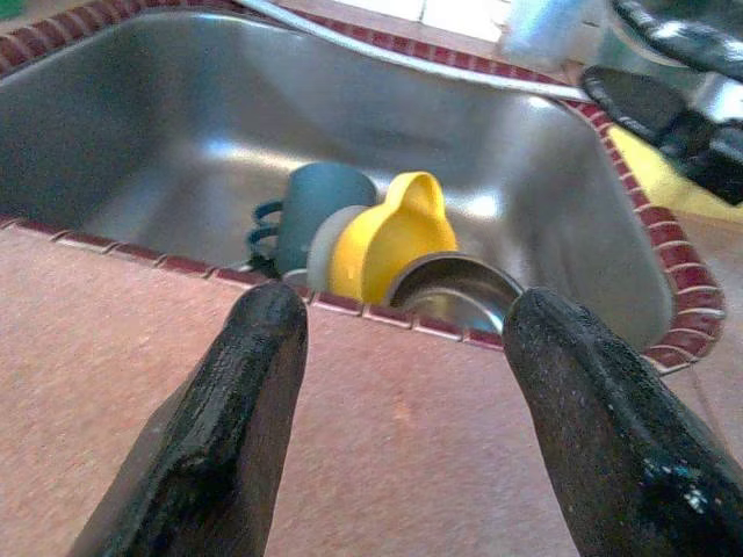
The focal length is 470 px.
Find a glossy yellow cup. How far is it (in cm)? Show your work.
Position in the image: (403, 229)
Edge pixels: (330, 280), (443, 201)
Apparent size = √((443 − 330)² + (280 − 201)²) = 138 px
Real size ≈ 10.5 cm
Distance from the camera = focal length × real size / apparent size = 470 × 10.5 / 138 = 35.8 cm
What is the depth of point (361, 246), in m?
0.31
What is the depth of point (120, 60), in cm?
35.5
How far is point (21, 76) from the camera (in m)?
0.27
